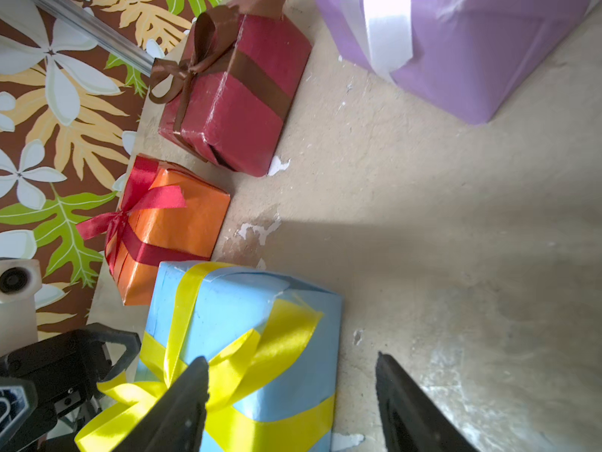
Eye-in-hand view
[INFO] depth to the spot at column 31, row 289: 21.7 centimeters
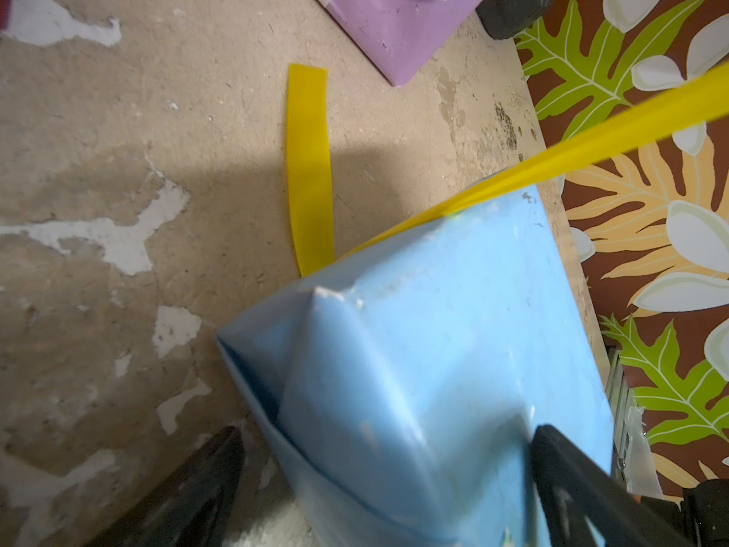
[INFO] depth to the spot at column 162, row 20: 12.5 centimeters
